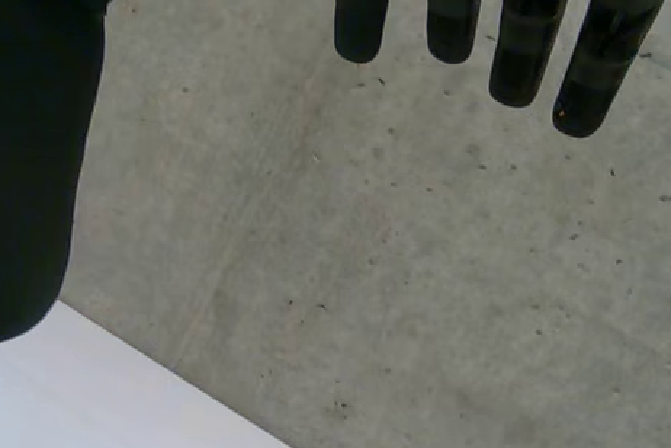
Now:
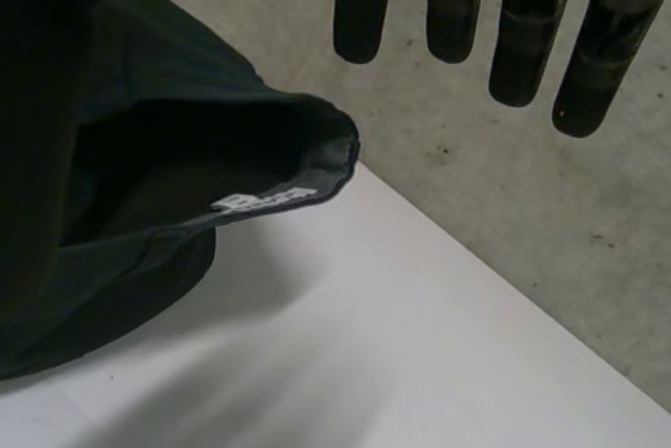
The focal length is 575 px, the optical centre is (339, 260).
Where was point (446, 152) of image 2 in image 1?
[344, 406]
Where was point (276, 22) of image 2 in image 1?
[154, 293]
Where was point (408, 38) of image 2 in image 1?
[288, 299]
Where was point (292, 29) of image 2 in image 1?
[171, 299]
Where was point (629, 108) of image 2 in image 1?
[513, 346]
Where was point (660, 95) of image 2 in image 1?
[538, 331]
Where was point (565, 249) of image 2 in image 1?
out of view
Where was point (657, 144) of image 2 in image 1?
[547, 378]
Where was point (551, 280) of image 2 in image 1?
out of view
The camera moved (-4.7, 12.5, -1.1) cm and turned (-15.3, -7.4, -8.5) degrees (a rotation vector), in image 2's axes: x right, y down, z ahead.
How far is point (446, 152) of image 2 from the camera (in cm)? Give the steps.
In image 1: (344, 406)
Lens distortion: small
With the camera's turn undone = (344, 406) rotated by (15.3, 7.4, 8.5) degrees = (408, 255)
Shift in y = 255 − 152 = 103 px
Pixels from centre = 255 − 260 = -5 px
Depth = (focal length × move down − pixels from centre × move ahead) ÷ shift = (575 × 12.5 − (-5) × (-1.1)) ÷ 103 = (7187.5 − 5.5) ÷ 103 = 7182 ÷ 103 = 69.7 cm
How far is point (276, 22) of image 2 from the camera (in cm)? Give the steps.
In image 1: (154, 293)
Lens distortion: small
With the camera's turn undone = (154, 293) rotated by (15.3, 7.4, 8.5) degrees = (238, 117)
Shift in y = 117 − 22 = 95 px
Pixels from centre = 117 − 260 = -143 px
Depth = (focal length × move down − pixels from centre × move ahead) ÷ shift = (575 × 12.5 − (-143) × (-1.1)) ÷ 95 = (7187.5 − 157.3) ÷ 95 = 7030.2 ÷ 95 = 74.0 cm
